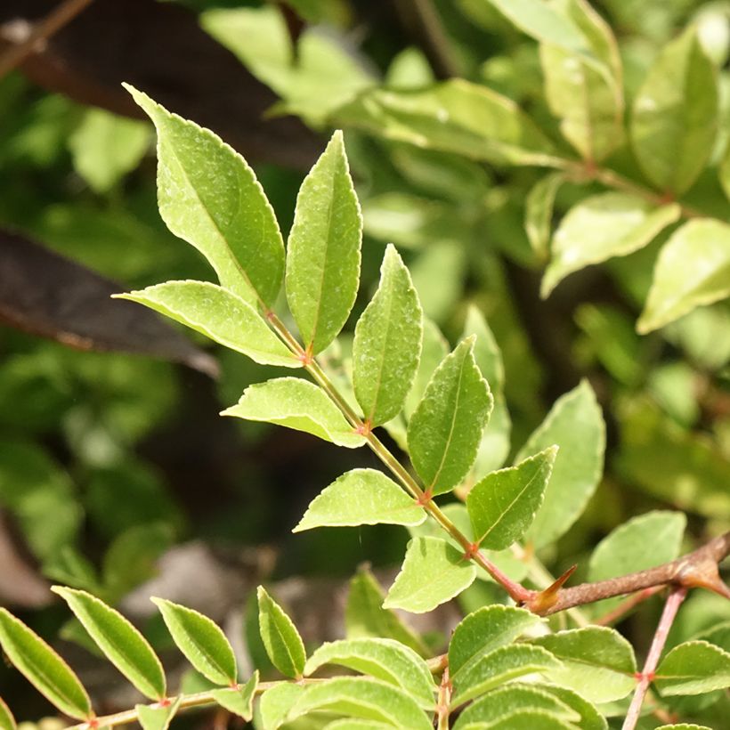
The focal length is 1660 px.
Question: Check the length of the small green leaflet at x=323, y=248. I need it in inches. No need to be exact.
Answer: approximately 1 inch

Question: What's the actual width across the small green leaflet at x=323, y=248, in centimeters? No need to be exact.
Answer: approximately 1 centimeter

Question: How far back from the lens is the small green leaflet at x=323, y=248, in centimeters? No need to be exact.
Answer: approximately 22 centimeters

